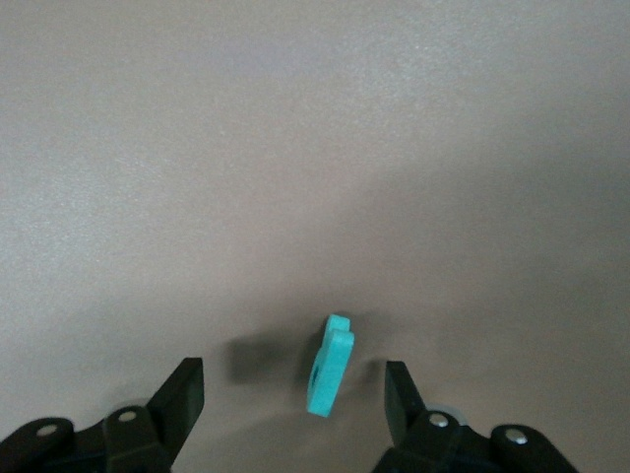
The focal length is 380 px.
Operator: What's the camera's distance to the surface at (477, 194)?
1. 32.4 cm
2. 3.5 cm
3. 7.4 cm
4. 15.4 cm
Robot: 4
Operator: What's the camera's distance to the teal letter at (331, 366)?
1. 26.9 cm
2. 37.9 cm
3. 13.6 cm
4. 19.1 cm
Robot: 3
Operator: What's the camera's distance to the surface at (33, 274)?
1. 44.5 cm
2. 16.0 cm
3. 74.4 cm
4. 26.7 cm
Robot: 2
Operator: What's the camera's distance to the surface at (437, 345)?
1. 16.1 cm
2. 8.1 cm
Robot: 1
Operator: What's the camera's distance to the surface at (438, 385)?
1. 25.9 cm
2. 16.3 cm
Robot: 2
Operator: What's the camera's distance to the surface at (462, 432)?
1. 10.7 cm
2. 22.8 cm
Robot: 1
